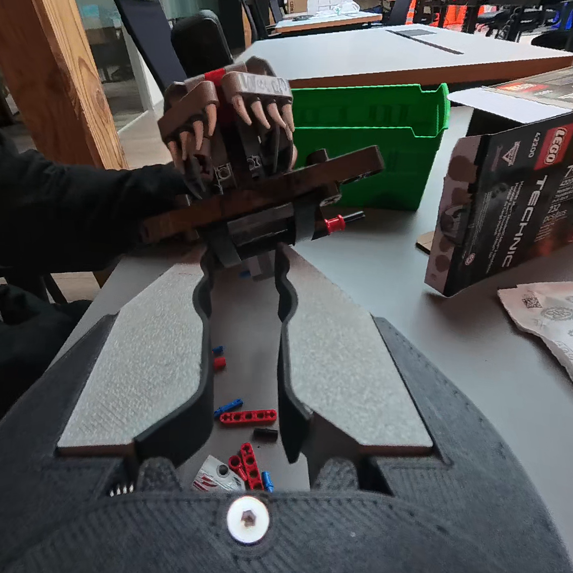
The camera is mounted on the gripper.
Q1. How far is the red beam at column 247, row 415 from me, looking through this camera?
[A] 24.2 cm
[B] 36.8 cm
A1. [A] 24.2 cm

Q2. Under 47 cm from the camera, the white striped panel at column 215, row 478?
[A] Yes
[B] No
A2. [A] Yes

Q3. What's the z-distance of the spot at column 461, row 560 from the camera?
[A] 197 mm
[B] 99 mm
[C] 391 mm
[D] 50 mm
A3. [D] 50 mm

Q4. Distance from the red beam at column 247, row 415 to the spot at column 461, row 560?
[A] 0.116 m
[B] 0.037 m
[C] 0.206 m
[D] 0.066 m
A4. [C] 0.206 m

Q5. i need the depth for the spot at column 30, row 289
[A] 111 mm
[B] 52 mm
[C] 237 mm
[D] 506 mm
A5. [D] 506 mm

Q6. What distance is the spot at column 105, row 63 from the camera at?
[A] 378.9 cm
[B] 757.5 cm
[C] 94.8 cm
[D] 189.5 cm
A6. [A] 378.9 cm

